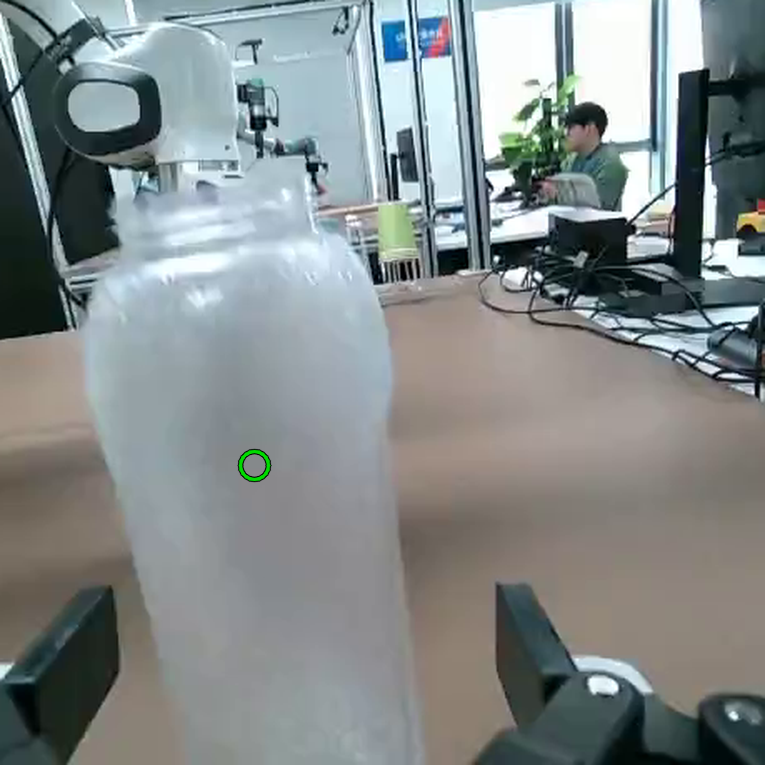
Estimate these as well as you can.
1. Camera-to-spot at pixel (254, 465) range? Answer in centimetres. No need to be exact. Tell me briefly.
16 cm.
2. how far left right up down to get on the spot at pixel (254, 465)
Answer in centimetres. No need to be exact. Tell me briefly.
I'd say 1 cm to the left and 3 cm up.
